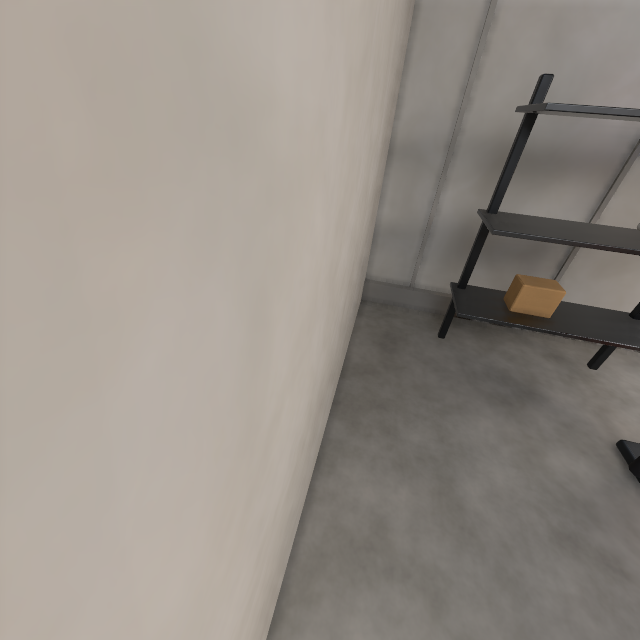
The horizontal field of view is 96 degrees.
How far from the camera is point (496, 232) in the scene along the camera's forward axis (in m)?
1.362

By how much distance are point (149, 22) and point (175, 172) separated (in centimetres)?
5.5

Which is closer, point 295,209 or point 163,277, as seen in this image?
point 163,277

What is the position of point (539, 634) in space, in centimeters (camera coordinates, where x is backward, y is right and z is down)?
(-95.5, 72.8, 104.3)

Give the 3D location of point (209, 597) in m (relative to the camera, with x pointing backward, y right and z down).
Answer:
(-0.325, -0.125, 0.313)

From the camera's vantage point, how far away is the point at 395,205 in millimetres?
2168

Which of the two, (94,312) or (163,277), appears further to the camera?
(163,277)

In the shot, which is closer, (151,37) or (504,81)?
(151,37)

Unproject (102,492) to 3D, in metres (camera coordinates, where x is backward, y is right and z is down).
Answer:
(-0.144, -0.109, 0.086)

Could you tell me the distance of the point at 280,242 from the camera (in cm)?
31.5

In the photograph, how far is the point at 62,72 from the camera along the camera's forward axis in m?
0.093

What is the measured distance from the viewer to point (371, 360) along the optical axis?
196.5cm

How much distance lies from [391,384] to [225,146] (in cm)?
177.2

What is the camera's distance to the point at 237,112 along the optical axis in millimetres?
189

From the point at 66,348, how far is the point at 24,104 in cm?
8.0

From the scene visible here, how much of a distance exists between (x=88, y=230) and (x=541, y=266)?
2.704m

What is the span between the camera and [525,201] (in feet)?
6.393

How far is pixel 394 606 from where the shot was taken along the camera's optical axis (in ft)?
3.235

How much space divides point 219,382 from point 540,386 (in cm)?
226.3

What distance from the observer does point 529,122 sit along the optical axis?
1352 mm

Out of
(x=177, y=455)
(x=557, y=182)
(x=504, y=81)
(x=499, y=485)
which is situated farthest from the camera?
(x=557, y=182)

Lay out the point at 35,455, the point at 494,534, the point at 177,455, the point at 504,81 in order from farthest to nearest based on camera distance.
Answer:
the point at 504,81 > the point at 494,534 > the point at 177,455 > the point at 35,455

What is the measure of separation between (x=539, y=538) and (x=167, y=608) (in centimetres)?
154.0
